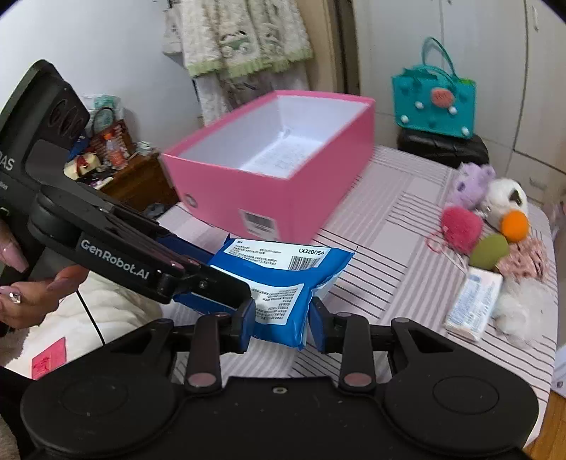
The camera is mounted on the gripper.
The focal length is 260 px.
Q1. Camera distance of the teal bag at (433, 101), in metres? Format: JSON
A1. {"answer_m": 0.660}

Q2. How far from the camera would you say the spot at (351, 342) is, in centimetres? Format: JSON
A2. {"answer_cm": 7.6}

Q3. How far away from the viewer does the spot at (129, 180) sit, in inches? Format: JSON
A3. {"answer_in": 39.2}

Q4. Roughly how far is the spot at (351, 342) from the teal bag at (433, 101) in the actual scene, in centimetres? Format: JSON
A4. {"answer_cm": 91.0}

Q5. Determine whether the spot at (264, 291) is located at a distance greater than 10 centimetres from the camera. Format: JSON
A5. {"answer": true}

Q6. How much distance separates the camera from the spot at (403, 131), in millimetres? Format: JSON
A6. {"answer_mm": 822}

